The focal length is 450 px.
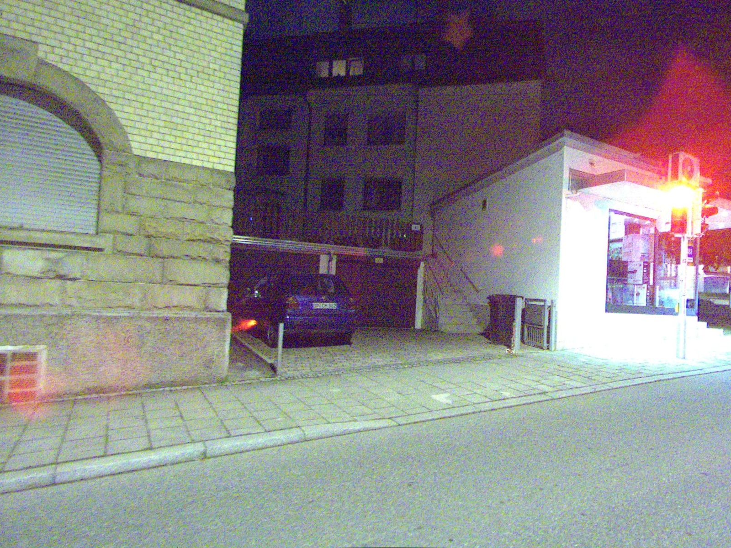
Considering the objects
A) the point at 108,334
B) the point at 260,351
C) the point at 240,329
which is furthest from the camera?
the point at 240,329

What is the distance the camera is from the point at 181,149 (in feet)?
19.0

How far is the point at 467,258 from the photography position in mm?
13403

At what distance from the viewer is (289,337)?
938cm

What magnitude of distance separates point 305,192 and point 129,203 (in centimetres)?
1451

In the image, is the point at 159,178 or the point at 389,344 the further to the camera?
the point at 389,344

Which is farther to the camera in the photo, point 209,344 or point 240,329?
point 240,329

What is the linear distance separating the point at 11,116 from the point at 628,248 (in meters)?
11.8

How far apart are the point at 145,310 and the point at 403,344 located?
4.84 metres

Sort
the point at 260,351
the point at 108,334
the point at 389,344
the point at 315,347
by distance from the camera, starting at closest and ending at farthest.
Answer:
1. the point at 108,334
2. the point at 260,351
3. the point at 315,347
4. the point at 389,344

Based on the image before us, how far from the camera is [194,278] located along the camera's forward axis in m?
5.82

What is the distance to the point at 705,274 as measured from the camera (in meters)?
45.4

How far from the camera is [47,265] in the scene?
5127 millimetres

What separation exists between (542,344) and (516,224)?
2.98 metres

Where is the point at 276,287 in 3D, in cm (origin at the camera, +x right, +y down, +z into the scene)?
(-159, 23, 823)

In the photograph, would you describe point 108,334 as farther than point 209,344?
No

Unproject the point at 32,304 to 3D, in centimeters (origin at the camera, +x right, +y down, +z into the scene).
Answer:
(-360, 32, 512)

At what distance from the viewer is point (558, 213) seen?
8.99 metres

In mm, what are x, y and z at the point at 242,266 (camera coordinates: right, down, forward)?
(-3328, -211, 12541)

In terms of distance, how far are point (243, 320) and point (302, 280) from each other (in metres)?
2.76

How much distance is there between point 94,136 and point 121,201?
74cm

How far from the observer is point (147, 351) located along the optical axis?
18.1ft

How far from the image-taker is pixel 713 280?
4524 cm
